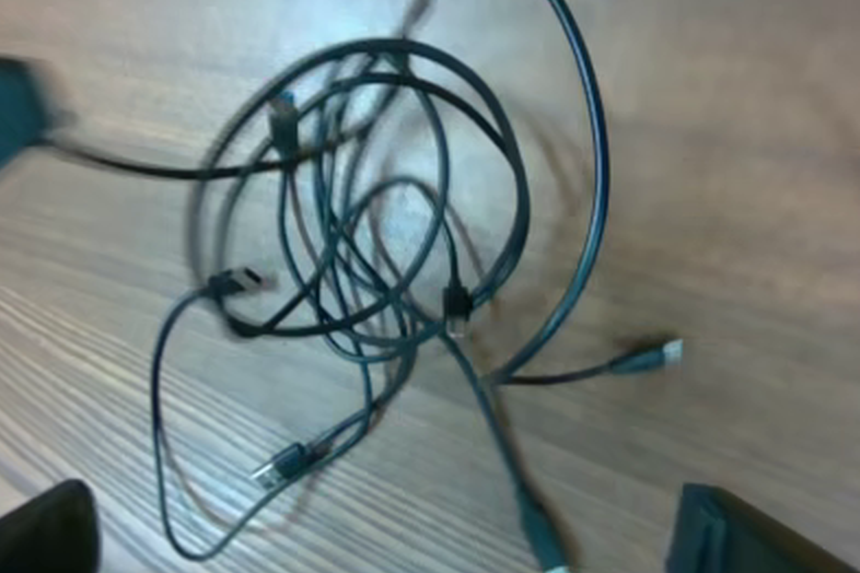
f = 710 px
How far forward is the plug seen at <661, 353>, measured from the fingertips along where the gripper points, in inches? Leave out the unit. 6.5
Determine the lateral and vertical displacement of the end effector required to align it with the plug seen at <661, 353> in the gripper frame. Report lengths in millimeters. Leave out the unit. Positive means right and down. (103, 78)
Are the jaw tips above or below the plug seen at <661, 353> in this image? below
